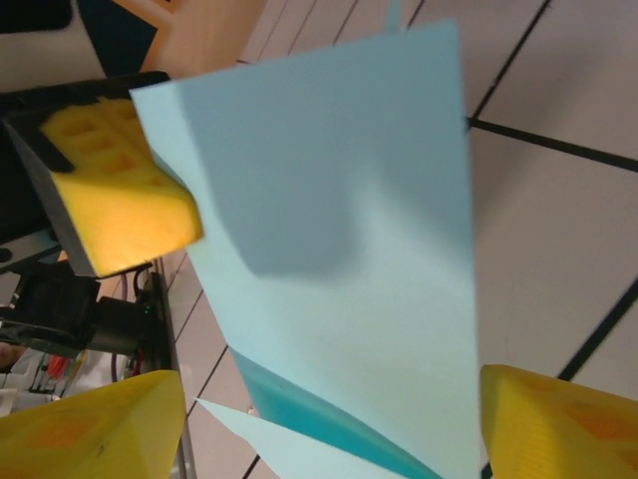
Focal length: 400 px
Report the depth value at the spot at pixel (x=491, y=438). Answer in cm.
8.4 centimeters.
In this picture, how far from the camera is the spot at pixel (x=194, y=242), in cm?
12.3 centimeters.
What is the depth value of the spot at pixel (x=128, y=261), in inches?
4.6 inches.
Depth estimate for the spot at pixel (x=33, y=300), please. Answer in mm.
386 millimeters.
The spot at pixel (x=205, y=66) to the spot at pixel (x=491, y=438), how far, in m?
0.708 meters.
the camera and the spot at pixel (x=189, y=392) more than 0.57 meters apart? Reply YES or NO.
NO.
